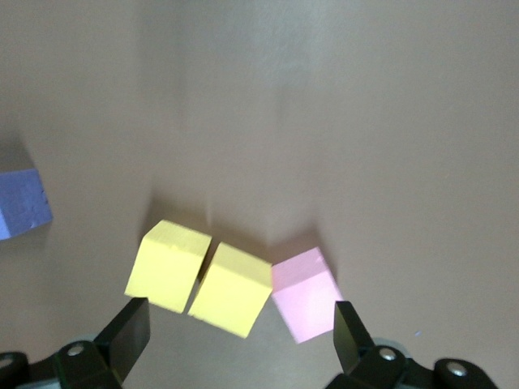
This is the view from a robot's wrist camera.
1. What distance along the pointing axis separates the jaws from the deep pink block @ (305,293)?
The deep pink block @ (305,293) is 0.136 m ahead.
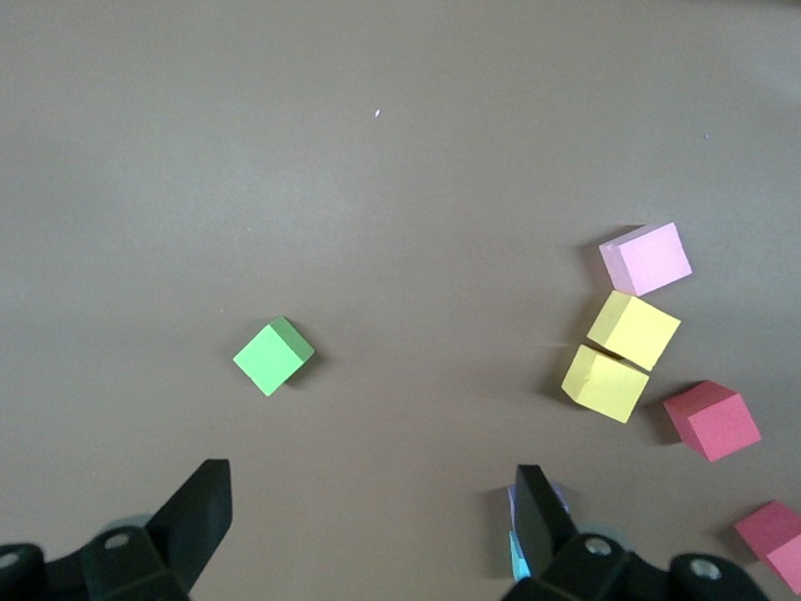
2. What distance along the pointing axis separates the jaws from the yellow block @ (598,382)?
The yellow block @ (598,382) is 0.366 m ahead.
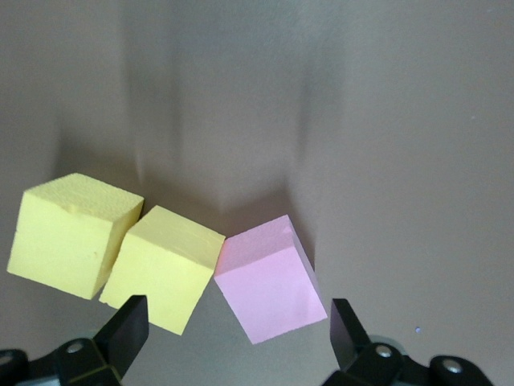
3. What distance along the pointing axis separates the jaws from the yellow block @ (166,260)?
The yellow block @ (166,260) is 0.045 m ahead.
